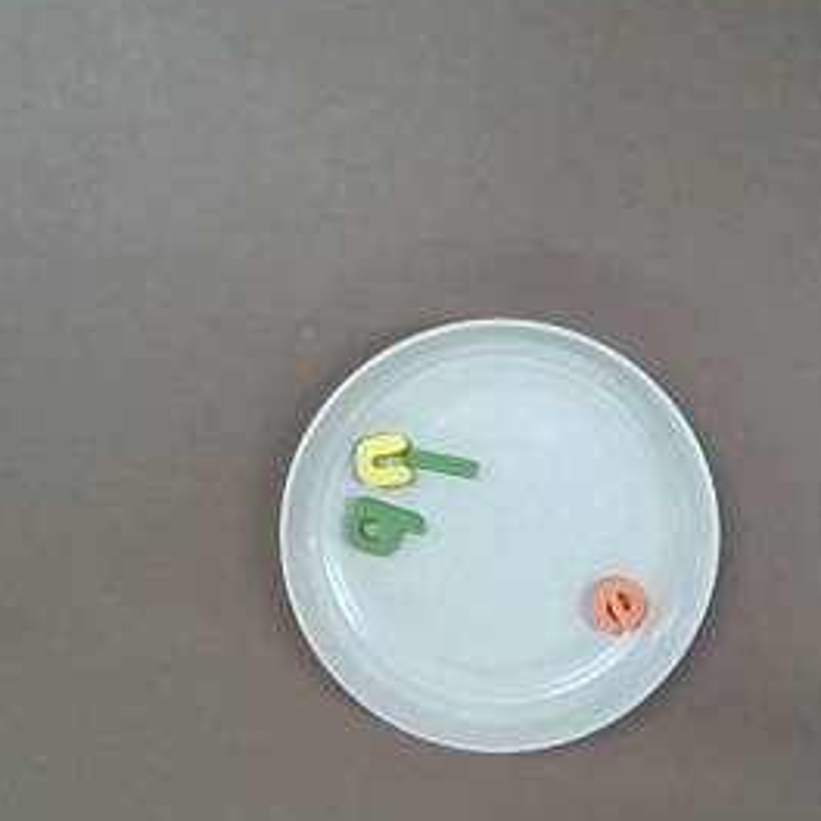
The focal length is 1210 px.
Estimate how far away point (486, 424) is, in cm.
55.5
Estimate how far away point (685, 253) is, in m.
0.548
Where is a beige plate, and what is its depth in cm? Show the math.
Location: (527, 663)
Edges: (344, 380), (654, 690)
Size in pixels = sqrt((654 - 344)^2 + (690 - 380)^2) = 438 px
Physical size: about 19.9 cm
Distance from the camera = focal length * physical size / size in pixels = 1210 * 19.9 / 438 = 55.0 cm
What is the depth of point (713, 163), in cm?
54.2
